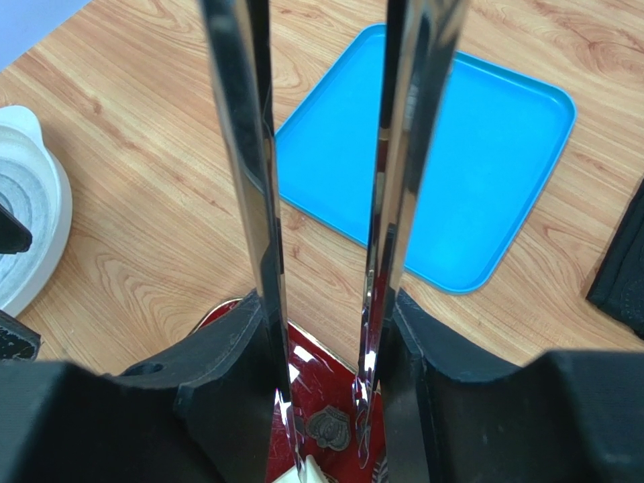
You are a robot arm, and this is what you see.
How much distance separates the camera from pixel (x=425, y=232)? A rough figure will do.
30 cm
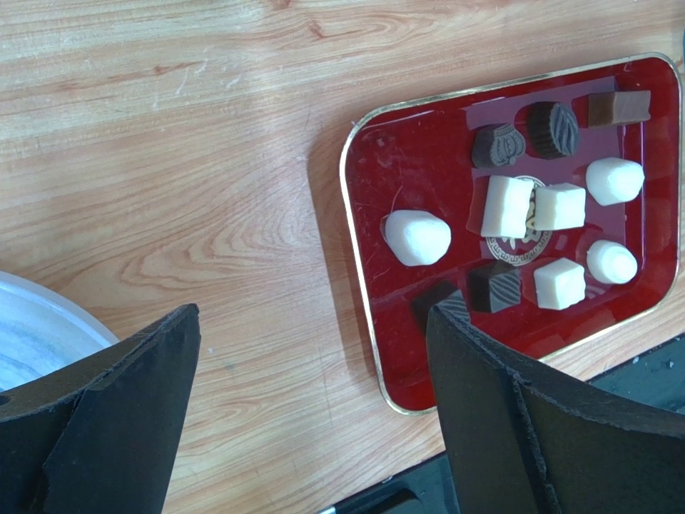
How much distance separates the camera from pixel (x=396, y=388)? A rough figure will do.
27 cm
